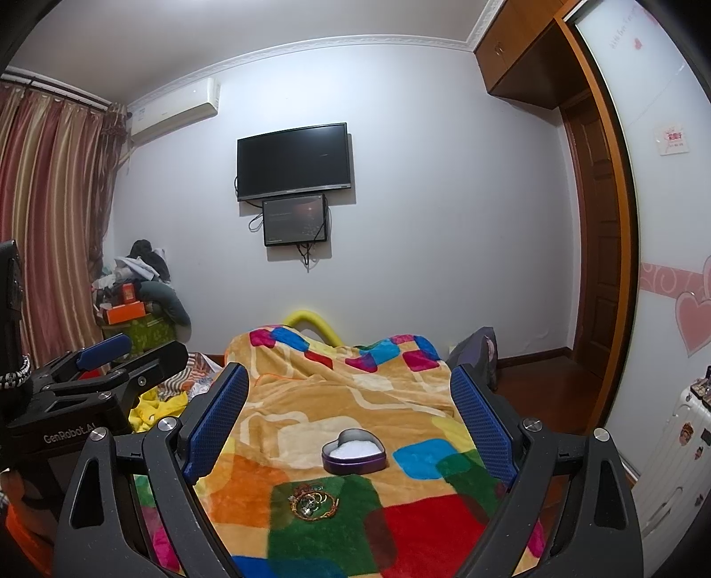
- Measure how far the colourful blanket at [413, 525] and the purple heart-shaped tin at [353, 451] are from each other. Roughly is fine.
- 0.2 m
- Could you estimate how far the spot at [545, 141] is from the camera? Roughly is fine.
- 1.4 m
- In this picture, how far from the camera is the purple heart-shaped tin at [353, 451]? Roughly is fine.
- 0.4 m
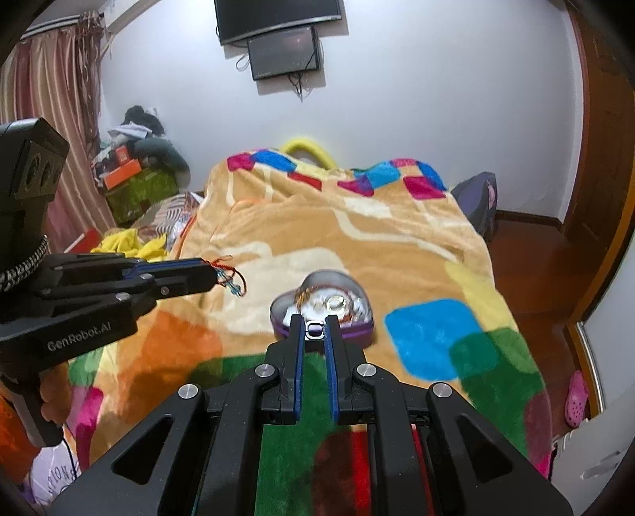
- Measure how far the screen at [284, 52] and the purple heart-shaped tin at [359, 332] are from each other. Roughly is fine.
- 1.4 m
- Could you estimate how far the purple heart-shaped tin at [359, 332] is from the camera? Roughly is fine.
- 0.2 m
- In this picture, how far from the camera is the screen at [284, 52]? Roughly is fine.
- 1.0 m
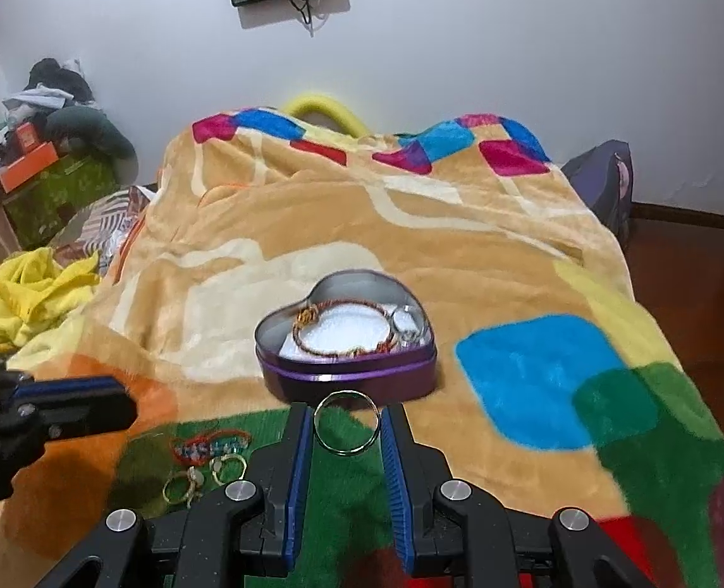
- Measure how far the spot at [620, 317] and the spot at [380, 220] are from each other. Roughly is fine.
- 0.2 m
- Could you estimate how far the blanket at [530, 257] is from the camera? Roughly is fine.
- 0.3 m
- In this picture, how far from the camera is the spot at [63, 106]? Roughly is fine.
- 1.2 m
